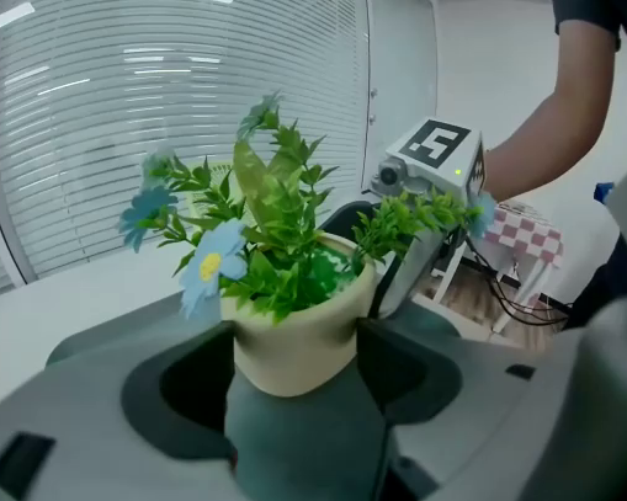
Is the gap between the camera and the cream pot at (x=297, y=339) smaller than 5 centimetres? Reply YES or NO.
Answer:
NO.
how far is it the spot at (x=166, y=289) to the cream pot at (x=297, y=339)
(in cm) Say it as you would aloud.
Answer:
Twenty-five centimetres.
Compute the depth of the spot at (x=158, y=117) in camera coordinates. (in cm) Say it as you would aloud.
Answer:
Twenty centimetres.
Is the spot at (x=166, y=289) less than 40 centimetres out from the lens? Reply YES or NO.
Answer:
YES.
